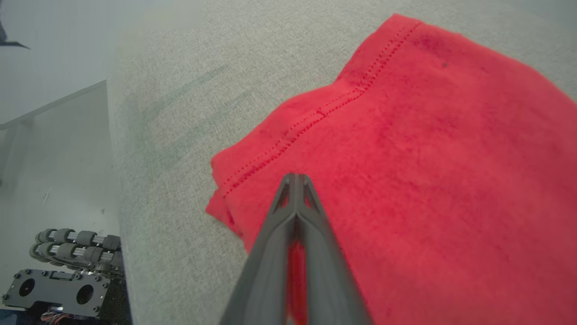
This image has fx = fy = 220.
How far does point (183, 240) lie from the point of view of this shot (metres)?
0.125
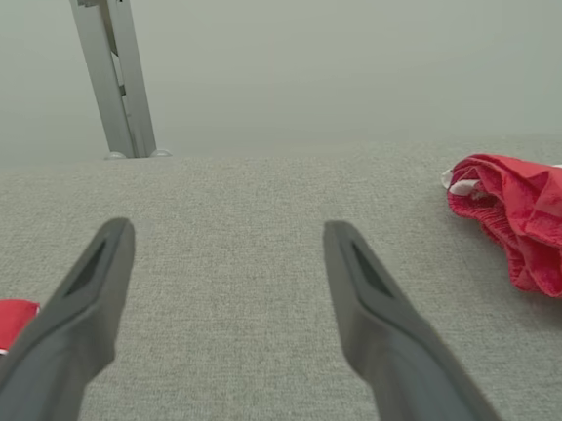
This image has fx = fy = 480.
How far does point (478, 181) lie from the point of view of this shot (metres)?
0.301
